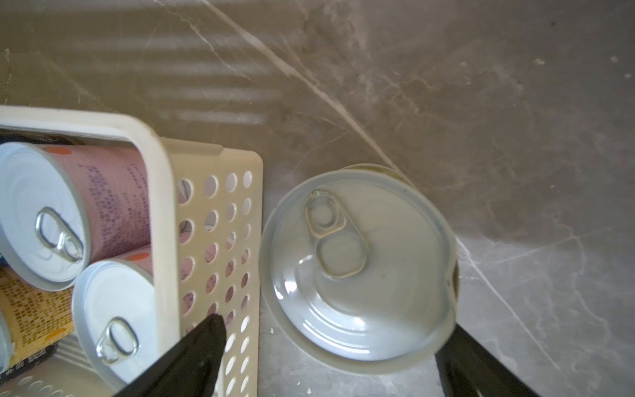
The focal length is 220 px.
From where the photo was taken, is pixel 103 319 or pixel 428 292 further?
pixel 103 319

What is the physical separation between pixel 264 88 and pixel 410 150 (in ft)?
0.32

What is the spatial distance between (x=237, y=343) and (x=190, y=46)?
18.5cm

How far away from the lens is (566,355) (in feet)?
0.41

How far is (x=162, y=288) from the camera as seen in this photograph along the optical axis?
7.9 centimetres

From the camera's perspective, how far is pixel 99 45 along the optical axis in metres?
0.17

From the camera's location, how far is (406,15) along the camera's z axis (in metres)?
0.12

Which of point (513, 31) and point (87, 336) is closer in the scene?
point (513, 31)

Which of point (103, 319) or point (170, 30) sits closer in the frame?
point (103, 319)

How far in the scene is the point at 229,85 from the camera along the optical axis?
5.84 inches

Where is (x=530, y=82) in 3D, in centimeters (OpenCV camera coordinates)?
(10.1, -5.4, 10.9)

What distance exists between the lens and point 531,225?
11.9 centimetres

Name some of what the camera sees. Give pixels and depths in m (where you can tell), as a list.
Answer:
- green tin [358, 265]
- basket wall [220, 240]: 0.109 m

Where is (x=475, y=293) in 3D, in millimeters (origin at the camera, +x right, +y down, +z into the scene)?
(89, 51, 131)

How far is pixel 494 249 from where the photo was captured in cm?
12.5

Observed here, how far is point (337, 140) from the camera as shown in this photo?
13.7 centimetres

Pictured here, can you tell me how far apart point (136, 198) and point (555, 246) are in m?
0.23

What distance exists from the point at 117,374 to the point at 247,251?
0.316ft
